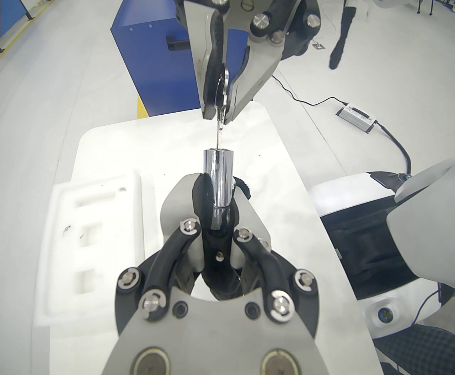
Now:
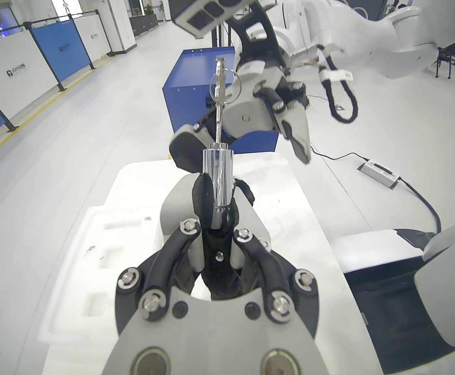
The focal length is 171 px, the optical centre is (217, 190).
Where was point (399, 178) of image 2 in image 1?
[375, 121]
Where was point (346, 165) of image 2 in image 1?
[325, 111]
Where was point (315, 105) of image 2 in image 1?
hidden
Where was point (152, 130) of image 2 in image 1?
[113, 85]
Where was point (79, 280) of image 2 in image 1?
[63, 262]
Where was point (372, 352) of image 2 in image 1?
[347, 286]
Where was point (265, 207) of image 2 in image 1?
[246, 163]
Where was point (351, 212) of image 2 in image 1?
[328, 159]
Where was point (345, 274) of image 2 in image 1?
[322, 217]
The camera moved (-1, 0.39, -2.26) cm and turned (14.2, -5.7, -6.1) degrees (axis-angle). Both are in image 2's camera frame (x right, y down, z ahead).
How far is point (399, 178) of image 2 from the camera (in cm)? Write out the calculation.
Same point in image 1: (375, 121)
Lens distortion: too large to triangulate
Estimated depth ≈ 123.1 cm
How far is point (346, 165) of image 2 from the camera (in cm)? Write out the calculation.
Same point in image 1: (325, 111)
Lens distortion: small
With the camera's turn undone = (325, 111) rotated by (-14.2, 5.7, 6.1) degrees = (347, 167)
Parallax in y = 167 − 165 = 2 px, too small to triangulate
Estimated depth ≈ 141.3 cm
